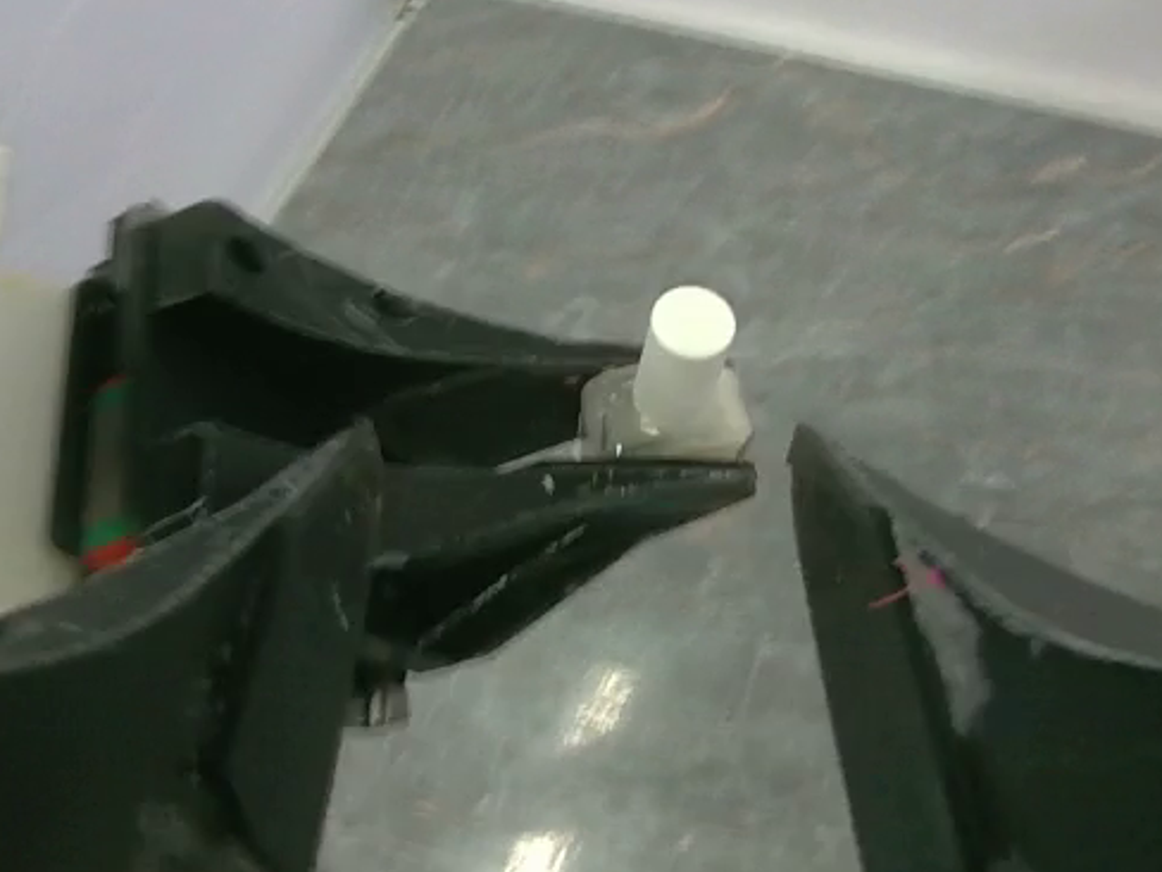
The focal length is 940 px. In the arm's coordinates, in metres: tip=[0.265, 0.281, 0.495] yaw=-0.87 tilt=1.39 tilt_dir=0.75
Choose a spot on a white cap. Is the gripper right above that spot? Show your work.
White cap: at (689, 339)
Where the gripper would land: (800, 735)
Offset right in the image ≈ 0.016 m (measured parallel to the ground, though from here the point appears left of the landing spot)
Offset up in the image ≈ 0.026 m
Image right, in the arm's axes = (cos(yaw), sin(yaw)) = (cos(-0.87), sin(-0.87)) = (0.645, -0.764)
Image up, in the arm's axes = (-sin(yaw), cos(yaw)) = (0.764, 0.645)
Move = offset right × image right + offset up × image up = 0.016 × (0.645, -0.764) + 0.026 × (0.764, 0.645) = (0.030, 0.005) m
New position = tip + move = (0.265, 0.281) + (0.030, 0.005) = (0.295, 0.286) m
Length of the move = √(0.030² + 0.005²) = 0.030 m
Lined up (within 0.02 m)? 0.030 ≥ 0.02, so no
